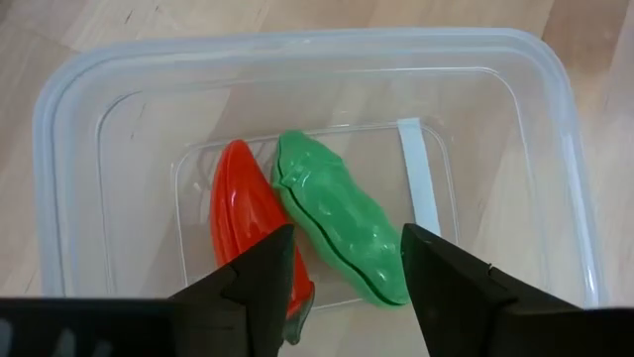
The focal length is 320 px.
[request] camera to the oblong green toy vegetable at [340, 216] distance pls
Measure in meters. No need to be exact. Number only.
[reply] 0.12
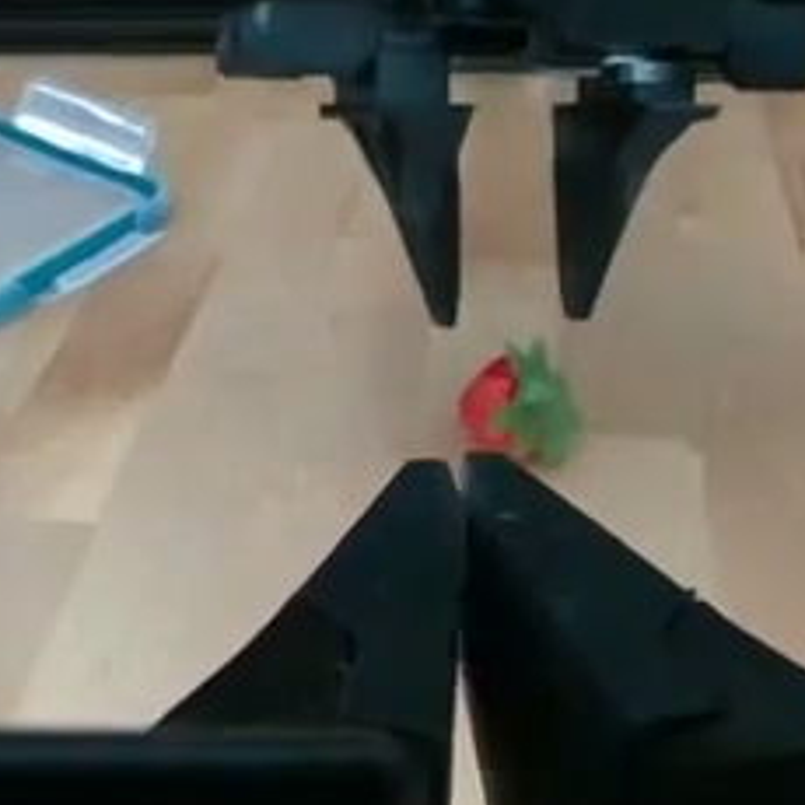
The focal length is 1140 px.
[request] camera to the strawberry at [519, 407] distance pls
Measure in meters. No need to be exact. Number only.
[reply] 0.35
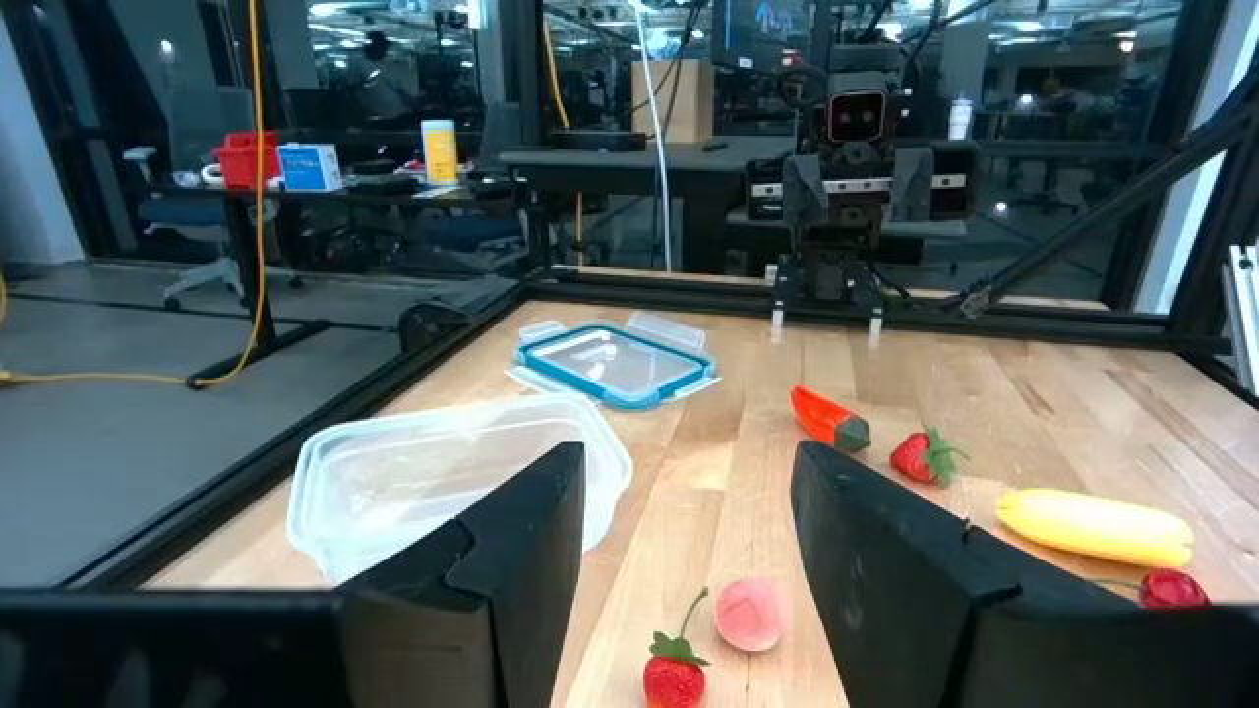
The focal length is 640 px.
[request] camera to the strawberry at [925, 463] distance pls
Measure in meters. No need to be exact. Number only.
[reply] 0.42
